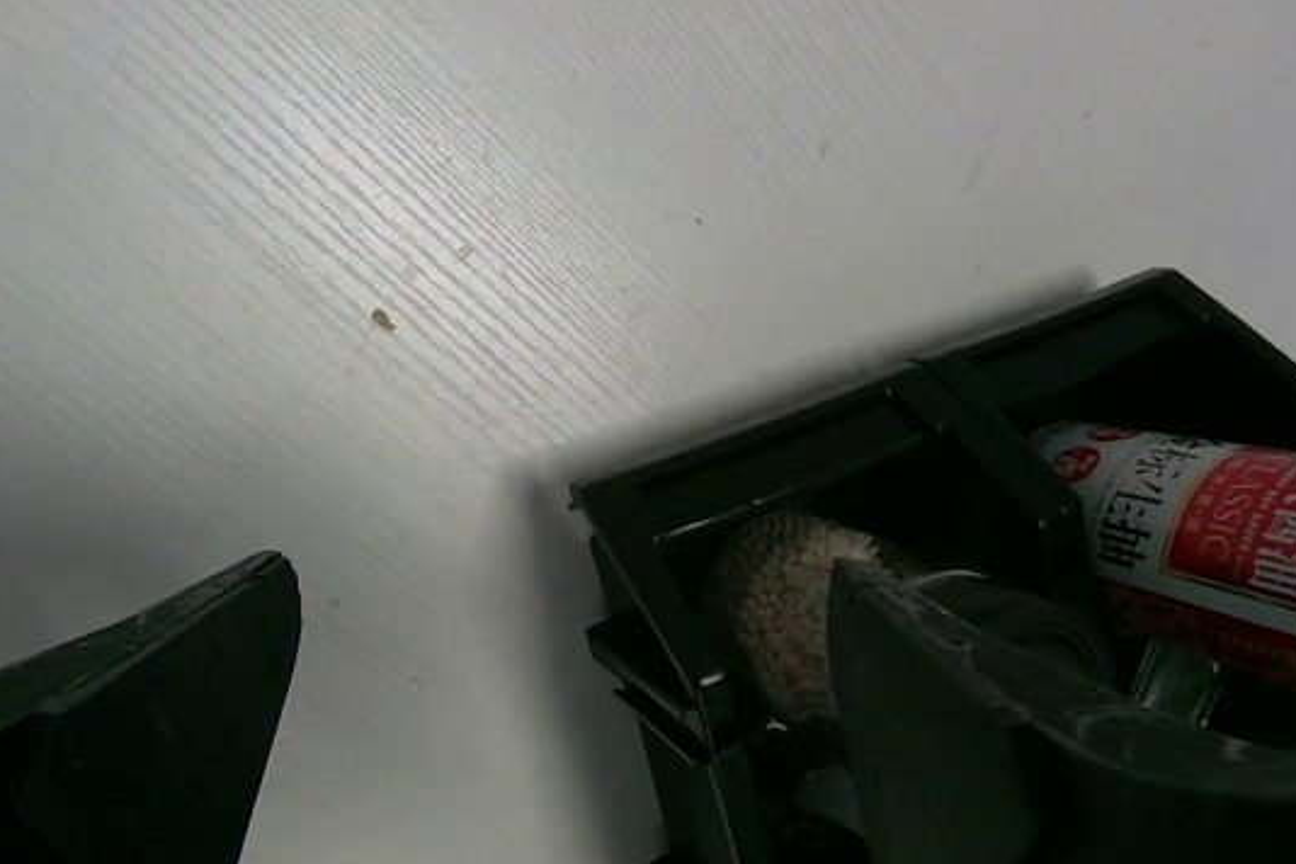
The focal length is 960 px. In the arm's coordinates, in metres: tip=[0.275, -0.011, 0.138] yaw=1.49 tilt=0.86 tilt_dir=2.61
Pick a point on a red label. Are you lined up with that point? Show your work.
Red label: at (1272, 525)
Where the gripper would land if lowered straight down: (368, 470)
Gap right in the picture ≈ 0.203 m
Gap up in the picture ≈ -0.011 m
Picture right, in the arm's axes = (cos(yaw), sin(yaw)) = (cos(1.49), sin(1.49)) = (0.081, 0.997)
Picture up, in the arm's axes = (-sin(yaw), cos(yaw)) = (-0.997, 0.081)
Move = gap right × picture right + gap up × picture up = 0.203 × (0.081, 0.997) + (-0.011) × (-0.997, 0.081) = (0.027, 0.202) m
Target = tip + move = (0.275, -0.011) + (0.027, 0.202) = (0.302, 0.191) m
Distance to move = √(0.027² + 0.202²) = 0.204 m
Lined up (within 0.02 m)? 0.204 ≥ 0.02, so no
